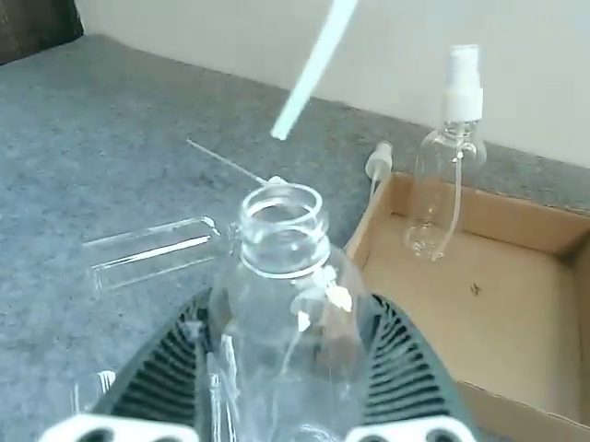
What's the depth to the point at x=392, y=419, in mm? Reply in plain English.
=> Estimated at 81mm.
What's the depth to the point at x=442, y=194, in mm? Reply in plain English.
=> Estimated at 289mm.
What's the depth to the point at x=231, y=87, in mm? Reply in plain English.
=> Estimated at 523mm.
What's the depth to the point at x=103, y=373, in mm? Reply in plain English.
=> Estimated at 240mm.
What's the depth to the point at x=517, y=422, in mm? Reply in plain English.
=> Estimated at 197mm.
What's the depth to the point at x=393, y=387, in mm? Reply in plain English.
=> Estimated at 88mm.
